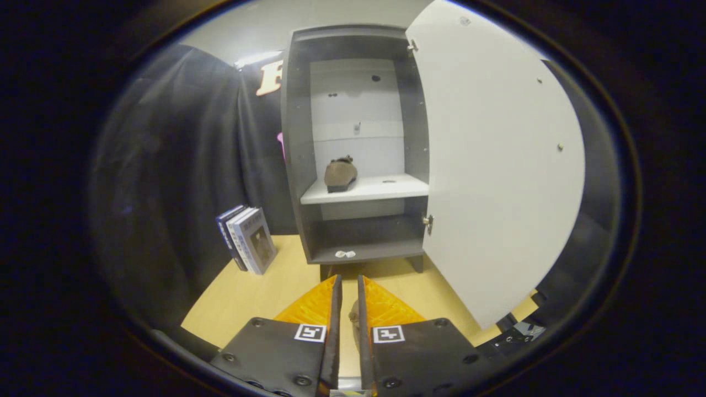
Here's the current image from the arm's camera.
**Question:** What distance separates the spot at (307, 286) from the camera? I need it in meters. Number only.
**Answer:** 0.331

